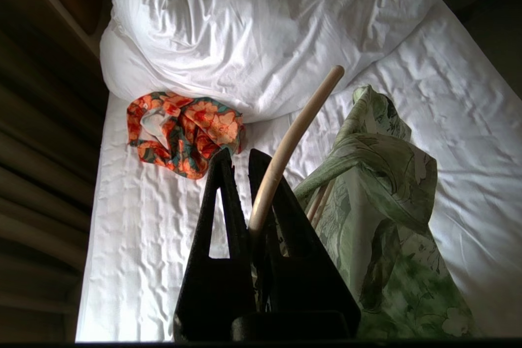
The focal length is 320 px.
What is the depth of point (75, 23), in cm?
128.6
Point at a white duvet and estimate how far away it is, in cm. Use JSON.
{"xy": [465, 114], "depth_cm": 69.5}
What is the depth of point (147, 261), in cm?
87.0
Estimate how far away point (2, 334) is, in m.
1.437
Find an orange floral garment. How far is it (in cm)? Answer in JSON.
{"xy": [202, 129], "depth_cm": 88.0}
